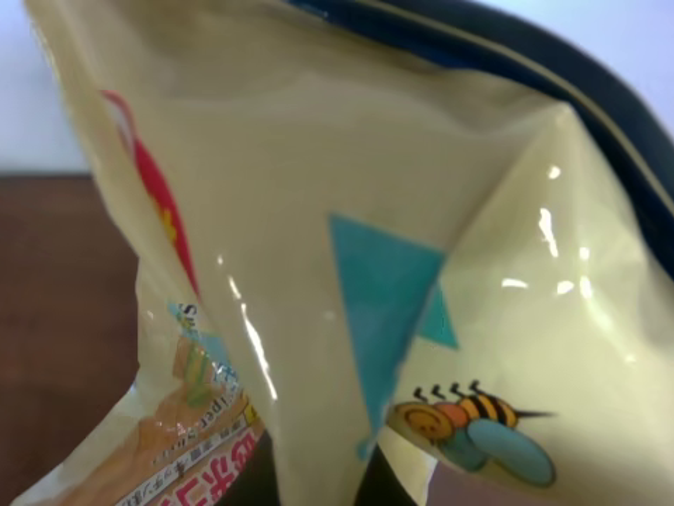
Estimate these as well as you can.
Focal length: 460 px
In this image, the depth of the spot at <671, 76> is roughly 25.6 cm.
The spot at <79, 269> lies at roughly 30.4 cm from the camera.
Between the spot at <2, 280> and the spot at <362, 449>, the lens is nearest to the spot at <362, 449>.
The spot at <9, 145> and the spot at <667, 21> sit about 42.1 cm from each other.
The distance from the camera to the spot at <68, 352> is 28.3 cm.
Along the camera's viewing axis, the spot at <667, 21> is 24.5 cm out.
The depth at the spot at <9, 145> is 31.9 cm.
